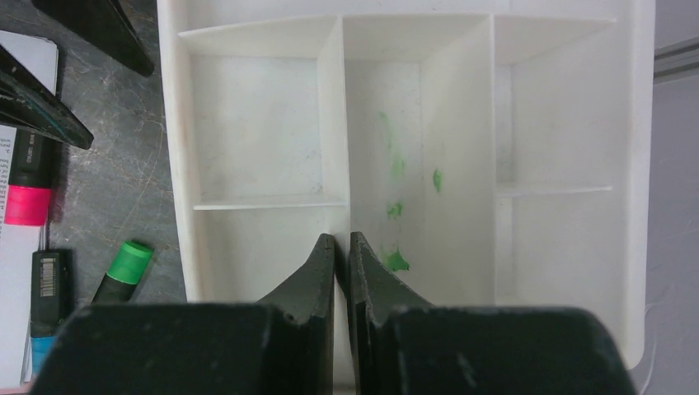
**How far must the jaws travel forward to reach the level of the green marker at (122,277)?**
About 6.3 cm

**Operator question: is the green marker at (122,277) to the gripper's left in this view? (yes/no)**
Yes

